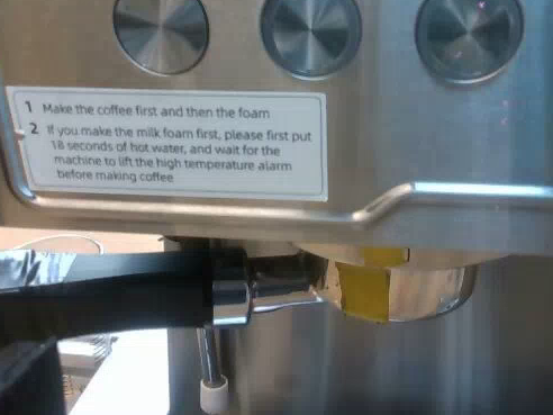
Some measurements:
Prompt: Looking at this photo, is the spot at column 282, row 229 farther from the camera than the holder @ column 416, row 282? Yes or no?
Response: No.

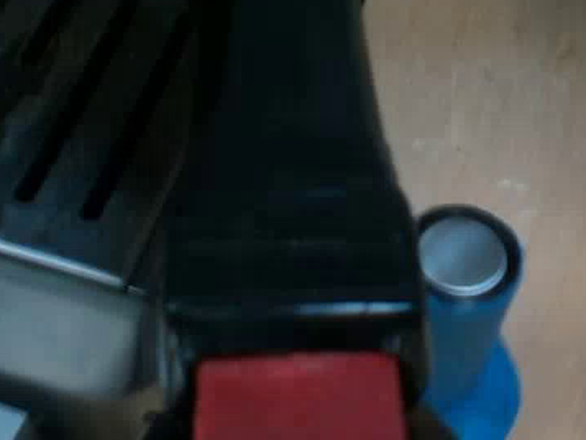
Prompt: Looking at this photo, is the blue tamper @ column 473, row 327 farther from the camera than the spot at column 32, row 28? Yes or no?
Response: No.

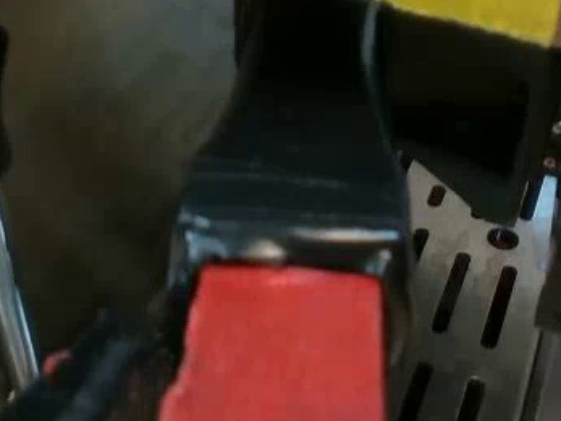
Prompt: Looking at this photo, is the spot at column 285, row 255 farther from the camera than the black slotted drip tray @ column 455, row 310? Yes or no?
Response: No.

